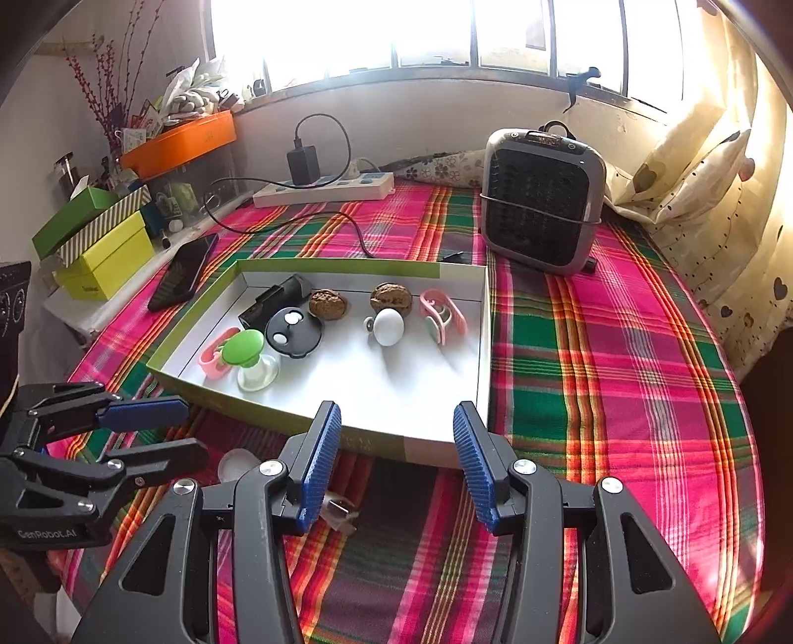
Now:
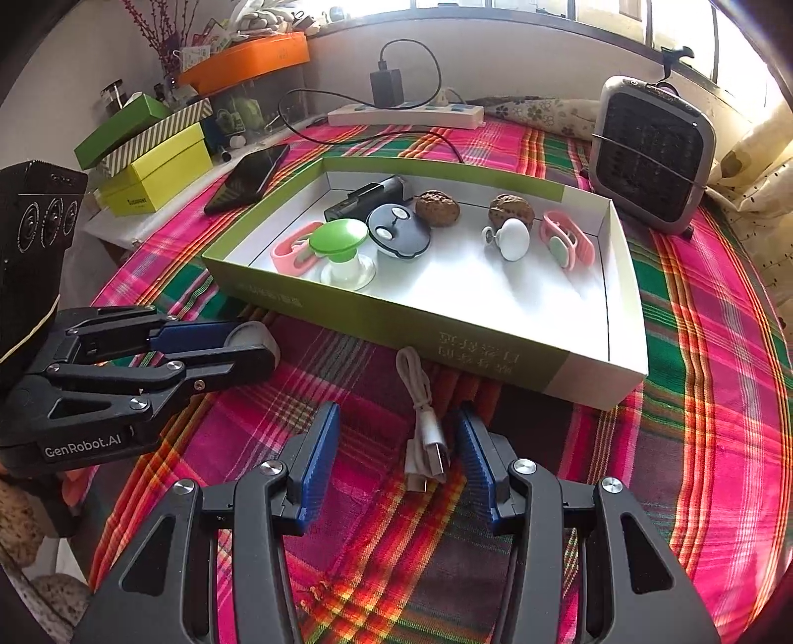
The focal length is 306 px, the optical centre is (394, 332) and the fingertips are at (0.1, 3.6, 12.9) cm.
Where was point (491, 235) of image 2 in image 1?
[372, 324]
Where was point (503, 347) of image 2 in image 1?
[356, 436]
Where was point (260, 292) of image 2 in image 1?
[192, 395]
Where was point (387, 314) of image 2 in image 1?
[278, 415]
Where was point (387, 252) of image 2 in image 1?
[283, 354]
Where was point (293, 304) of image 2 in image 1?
[216, 406]
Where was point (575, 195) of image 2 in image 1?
[451, 269]
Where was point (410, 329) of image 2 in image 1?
[292, 425]
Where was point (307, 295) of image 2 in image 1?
[224, 400]
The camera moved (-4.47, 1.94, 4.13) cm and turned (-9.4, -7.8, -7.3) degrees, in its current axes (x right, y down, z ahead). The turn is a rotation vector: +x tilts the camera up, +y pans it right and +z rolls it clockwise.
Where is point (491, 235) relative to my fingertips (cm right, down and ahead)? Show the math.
In image 1: (372, 324)
Lens distortion: too large to triangulate
Depth ≈ 18.4 cm
Right of the camera ≈ 6.3 cm
Down from the camera ≈ -6.3 cm
Offset = (right, down, depth) - fingertips = (6.3, -6.3, 18.4) - (0.1, 3.6, 12.9) = (6.2, -9.9, 5.5) cm
Between the fingers? no
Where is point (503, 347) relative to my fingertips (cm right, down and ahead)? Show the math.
In image 1: (356, 436)
Lens distortion: small
Without the rotation = (356, 436) rotated by (9.4, 7.8, 7.3) degrees = (389, 379)
Shift in x = 389 - 503 = -114 px
Pixels from centre = 389 - 394 = -5 px
Depth = (focal length × move right - pixels from centre × move ahead) / shift = (306 × (-4.47) - (-5) × 4.13) / (-114) = (-1367.82 - (-20.65)) / (-114) = -1347.17 / (-114) = 11.8 cm
Right of the camera ≈ 4.4 cm
Down from the camera ≈ 0.6 cm
Offset = (right, down, depth) - fingertips = (4.4, 0.6, 11.8) - (0.1, 3.6, 12.9) = (4.3, -3.0, -1.1) cm
Between the fingers? no
